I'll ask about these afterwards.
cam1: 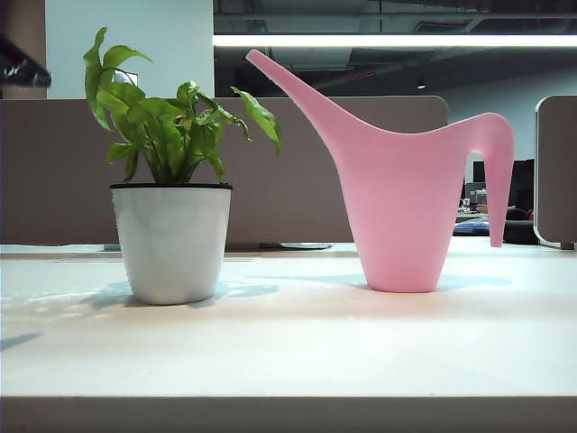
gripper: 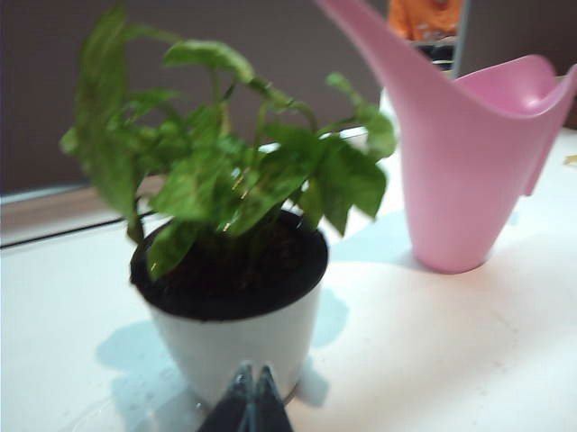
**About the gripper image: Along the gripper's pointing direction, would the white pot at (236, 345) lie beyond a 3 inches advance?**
Yes

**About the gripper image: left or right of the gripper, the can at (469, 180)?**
right

